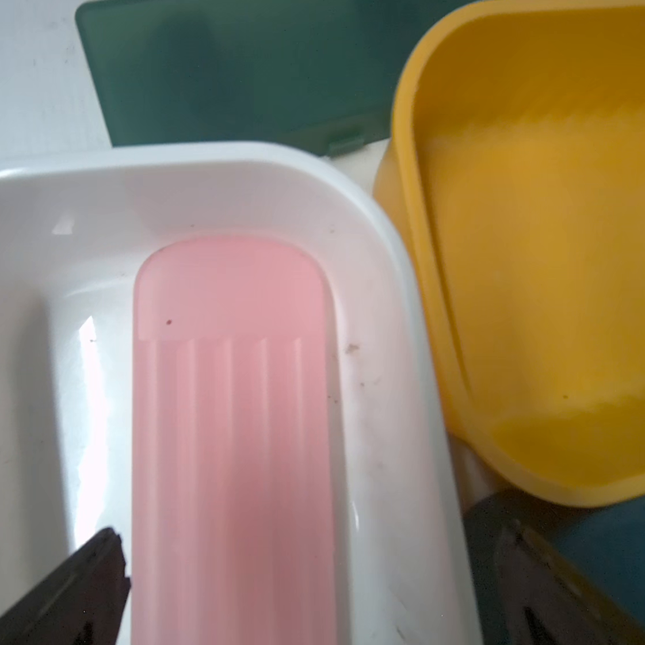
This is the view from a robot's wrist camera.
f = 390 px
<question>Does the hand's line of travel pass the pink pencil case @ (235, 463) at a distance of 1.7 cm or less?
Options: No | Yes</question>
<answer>No</answer>
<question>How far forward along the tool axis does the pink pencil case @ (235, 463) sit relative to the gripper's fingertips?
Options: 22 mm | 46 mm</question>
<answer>46 mm</answer>
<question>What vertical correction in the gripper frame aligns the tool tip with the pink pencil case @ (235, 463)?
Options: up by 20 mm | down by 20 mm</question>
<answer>down by 20 mm</answer>
